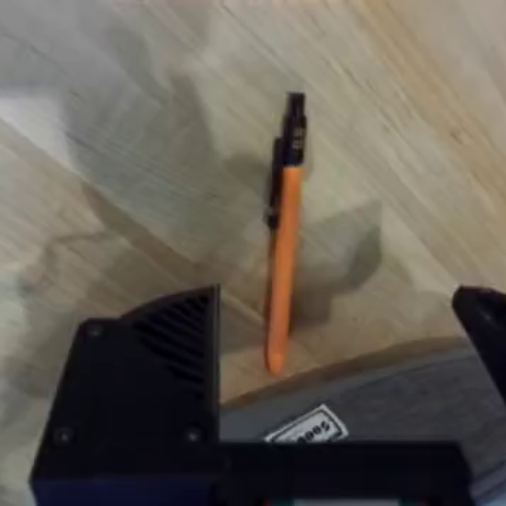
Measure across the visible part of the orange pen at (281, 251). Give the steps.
Real size ≈ 14.4 cm
Edge pixels: (272, 373), (293, 92)
Size in the image = √((293 - 272)² + (373 - 92)²) = 282 px
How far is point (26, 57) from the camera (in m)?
0.19
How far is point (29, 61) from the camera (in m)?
0.20
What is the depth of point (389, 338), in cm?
31.5
